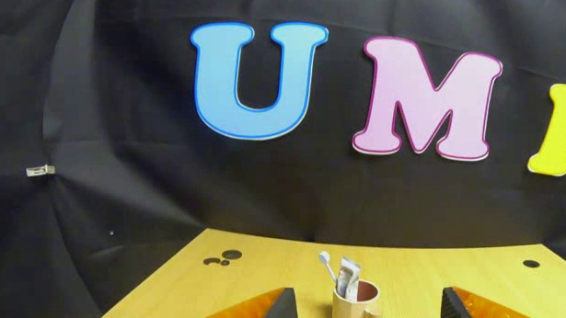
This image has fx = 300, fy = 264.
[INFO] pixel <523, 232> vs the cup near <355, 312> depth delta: 241 mm
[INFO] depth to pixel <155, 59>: 724 mm
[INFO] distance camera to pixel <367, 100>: 656 mm
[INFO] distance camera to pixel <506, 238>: 657 mm
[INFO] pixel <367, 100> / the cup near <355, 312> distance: 515 mm
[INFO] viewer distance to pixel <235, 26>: 671 mm
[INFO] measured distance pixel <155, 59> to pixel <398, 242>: 882 mm
